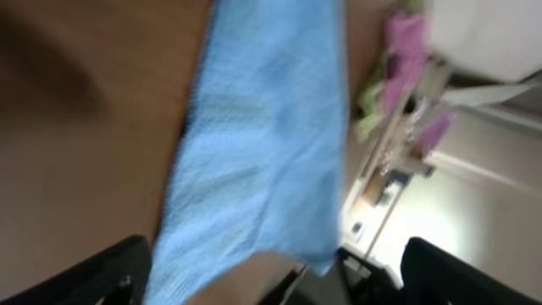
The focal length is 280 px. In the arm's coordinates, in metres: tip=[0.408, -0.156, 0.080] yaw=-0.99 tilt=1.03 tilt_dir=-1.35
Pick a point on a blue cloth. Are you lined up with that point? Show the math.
Blue cloth: pixel (252, 196)
Going straight down, the gripper lands at: (111, 151)
Error right in the picture ~ 0.095 m
Error up in the picture ~ -0.134 m
Picture right, in the arm's axes = (cos(yaw), sin(yaw)) = (cos(-0.99), sin(-0.99)) = (0.549, -0.836)
Picture up, in the arm's axes = (-sin(yaw), cos(yaw)) = (0.836, 0.549)
Move = error right * picture right + error up * picture up = 0.095 * (0.549, -0.836) + (-0.134) * (0.836, 0.549) = (-0.060, -0.153) m
Target = tip + move = (0.408, -0.156) + (-0.060, -0.153) = (0.348, -0.309) m
Distance to move = sqrt((-0.060)**2 + (-0.153)**2) = 0.164 m
Lined up (within 0.02 m)? 0.164 >= 0.02, so no
